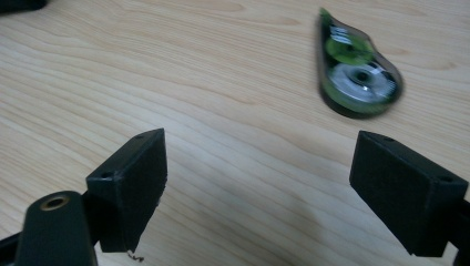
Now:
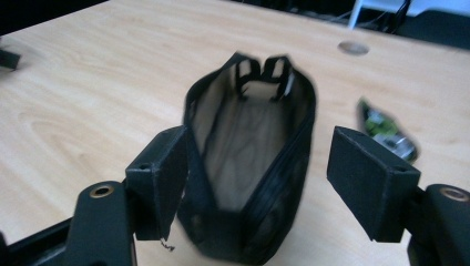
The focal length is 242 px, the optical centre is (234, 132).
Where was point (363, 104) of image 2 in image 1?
[322, 19]
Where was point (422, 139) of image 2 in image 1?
[406, 64]
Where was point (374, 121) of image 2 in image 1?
[337, 42]
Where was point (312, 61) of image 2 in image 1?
out of view
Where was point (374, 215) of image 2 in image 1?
on the gripper
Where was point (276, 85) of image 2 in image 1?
out of view
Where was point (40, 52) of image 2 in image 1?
out of view
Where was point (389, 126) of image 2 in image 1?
[360, 50]
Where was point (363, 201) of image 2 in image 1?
on the gripper
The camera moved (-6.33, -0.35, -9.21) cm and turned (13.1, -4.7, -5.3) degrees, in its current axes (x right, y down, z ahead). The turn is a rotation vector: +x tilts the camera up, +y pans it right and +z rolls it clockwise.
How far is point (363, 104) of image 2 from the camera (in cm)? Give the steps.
In image 1: (322, 19)
Lens distortion: small
With the camera's turn undone = (322, 19) rotated by (-13.1, 4.7, 5.3) degrees = (345, 87)
Parallax in x = 345 − 363 = -18 px
Pixels from centre = 345 − 234 = 111 px
Depth = (focal length × move right − pixels from centre × move ahead) ÷ parallax = (242 × (-6.33) − 111 × (-9.21)) ÷ (-18) = (-1531.86 − (-1022.31)) ÷ (-18) = -509.55 ÷ (-18) = 28.3 cm
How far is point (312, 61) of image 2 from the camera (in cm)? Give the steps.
In image 1: out of view, so can't triangulate
Depth ≈ 37.6 cm
